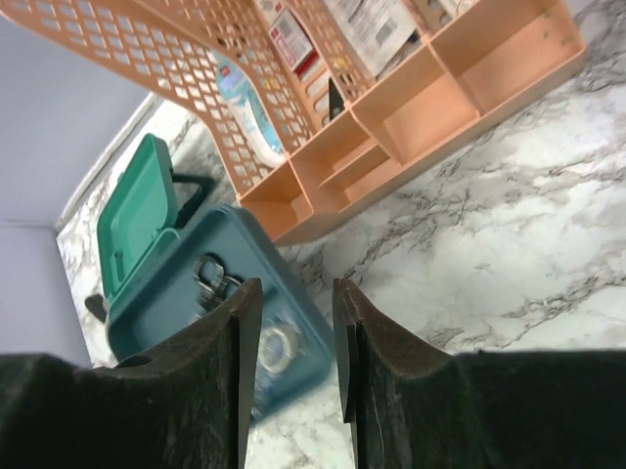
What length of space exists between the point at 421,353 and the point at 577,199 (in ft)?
1.046

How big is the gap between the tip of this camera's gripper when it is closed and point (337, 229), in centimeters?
31.1

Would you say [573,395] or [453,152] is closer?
[573,395]

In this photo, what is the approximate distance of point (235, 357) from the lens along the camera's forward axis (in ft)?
0.302

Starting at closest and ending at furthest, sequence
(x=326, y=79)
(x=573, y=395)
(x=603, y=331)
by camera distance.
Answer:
(x=573, y=395), (x=603, y=331), (x=326, y=79)

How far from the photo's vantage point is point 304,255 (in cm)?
48.8

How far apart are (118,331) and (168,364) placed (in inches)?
14.25

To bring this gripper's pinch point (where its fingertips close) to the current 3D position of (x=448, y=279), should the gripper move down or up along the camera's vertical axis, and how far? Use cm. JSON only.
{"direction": "down", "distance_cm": 2.5}

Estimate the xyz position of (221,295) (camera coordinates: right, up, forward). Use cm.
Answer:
(-7.9, -5.0, 32.7)

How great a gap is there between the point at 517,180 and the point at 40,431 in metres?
0.379

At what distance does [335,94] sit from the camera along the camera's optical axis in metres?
0.429

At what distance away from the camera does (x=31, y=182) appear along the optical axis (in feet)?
2.490

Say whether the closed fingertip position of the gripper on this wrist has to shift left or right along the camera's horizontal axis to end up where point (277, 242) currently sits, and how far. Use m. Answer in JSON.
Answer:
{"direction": "left", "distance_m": 0.033}

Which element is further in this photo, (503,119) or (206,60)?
(206,60)

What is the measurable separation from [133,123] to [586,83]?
26.75 inches

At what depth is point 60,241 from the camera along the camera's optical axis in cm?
91.1

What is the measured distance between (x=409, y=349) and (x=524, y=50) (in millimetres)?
346

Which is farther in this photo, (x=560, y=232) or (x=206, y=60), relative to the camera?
(x=206, y=60)

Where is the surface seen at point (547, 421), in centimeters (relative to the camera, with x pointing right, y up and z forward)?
(1.9, -1.5, 3.1)

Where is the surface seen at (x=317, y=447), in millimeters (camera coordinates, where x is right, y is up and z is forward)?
(3, -276, 498)

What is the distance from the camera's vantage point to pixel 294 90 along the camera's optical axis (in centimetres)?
46.2

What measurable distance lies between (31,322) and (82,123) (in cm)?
47.4

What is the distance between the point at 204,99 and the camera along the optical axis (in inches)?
18.16

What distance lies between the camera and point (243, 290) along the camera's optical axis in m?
0.127

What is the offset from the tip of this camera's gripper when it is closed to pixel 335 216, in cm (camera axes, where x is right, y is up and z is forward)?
(2.9, 3.9, 26.1)

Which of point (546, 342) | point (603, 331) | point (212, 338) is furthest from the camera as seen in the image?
point (546, 342)

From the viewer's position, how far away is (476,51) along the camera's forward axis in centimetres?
32.7
